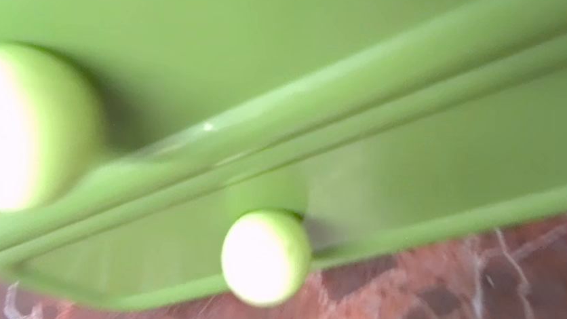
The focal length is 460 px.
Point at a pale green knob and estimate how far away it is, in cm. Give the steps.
Position in the image: (264, 247)
Edge pixels: (221, 258), (310, 258)
Apparent span = 310 - 221 = 89 px
Actual span: about 2.4 cm
Depth = focal length * actual span / apparent span = 460 * 2.4 / 89 = 12.4 cm
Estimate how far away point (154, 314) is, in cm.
19.9
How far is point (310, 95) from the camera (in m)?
0.075
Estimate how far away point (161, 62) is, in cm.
6.9
